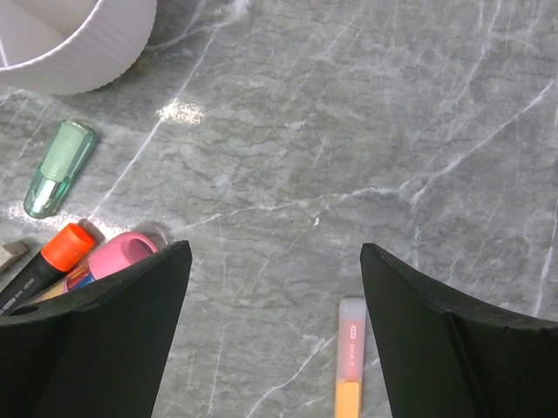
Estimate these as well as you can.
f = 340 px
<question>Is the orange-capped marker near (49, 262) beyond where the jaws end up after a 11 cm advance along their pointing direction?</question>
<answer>No.</answer>
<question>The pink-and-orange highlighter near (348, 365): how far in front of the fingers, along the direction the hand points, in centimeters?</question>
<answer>0.5 cm.</answer>
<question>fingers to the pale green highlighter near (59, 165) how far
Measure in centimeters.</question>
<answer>21.5 cm.</answer>
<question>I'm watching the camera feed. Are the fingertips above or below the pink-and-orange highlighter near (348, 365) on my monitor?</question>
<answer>Above.</answer>
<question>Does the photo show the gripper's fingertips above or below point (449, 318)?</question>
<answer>Above.</answer>
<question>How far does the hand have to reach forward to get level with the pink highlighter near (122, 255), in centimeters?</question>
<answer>5.2 cm.</answer>
